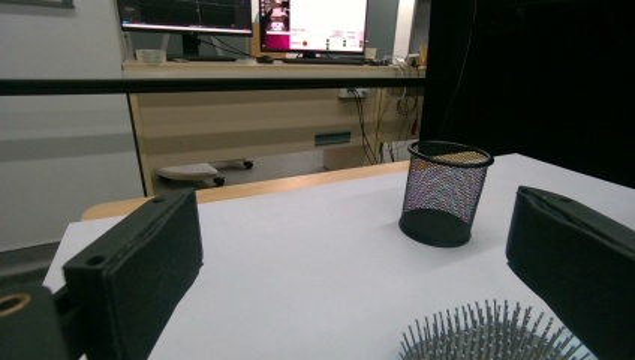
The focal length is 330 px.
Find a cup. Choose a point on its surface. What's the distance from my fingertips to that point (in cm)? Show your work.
Where the fingertips would meet: at (345, 201), depth ~ 11.4 cm
Cup: at (445, 194), depth ~ 33.9 cm
Forward = object depth - fingertip depth = 33.9 - 11.4 = 22.5 cm
Right of the fingertips ~ 12.3 cm
Down from the fingertips ~ 0.7 cm
Straight-line distance = sqrt(forward**2 + right**2 + down**2) = sqrt(22.5**2 + 12.3**2 + 0.7**2) = 25.7 cm
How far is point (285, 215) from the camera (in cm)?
41.5
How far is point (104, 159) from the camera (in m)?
1.250
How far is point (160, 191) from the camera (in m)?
1.905
